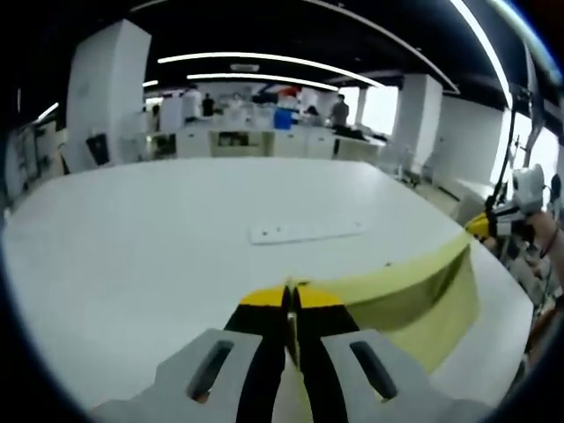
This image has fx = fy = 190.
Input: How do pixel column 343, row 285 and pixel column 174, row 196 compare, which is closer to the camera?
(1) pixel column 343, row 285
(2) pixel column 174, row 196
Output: (1) pixel column 343, row 285
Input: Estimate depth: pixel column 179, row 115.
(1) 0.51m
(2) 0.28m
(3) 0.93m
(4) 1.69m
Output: (4) 1.69m
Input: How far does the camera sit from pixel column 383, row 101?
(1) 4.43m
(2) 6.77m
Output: (1) 4.43m
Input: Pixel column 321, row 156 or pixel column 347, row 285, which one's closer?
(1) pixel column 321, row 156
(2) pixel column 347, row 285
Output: (2) pixel column 347, row 285
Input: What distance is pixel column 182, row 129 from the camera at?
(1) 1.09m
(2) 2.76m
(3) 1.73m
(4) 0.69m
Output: (3) 1.73m
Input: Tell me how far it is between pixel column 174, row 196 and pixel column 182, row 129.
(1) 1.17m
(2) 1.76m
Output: (2) 1.76m
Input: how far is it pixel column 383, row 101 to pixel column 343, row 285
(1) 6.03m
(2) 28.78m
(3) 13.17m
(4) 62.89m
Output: (1) 6.03m
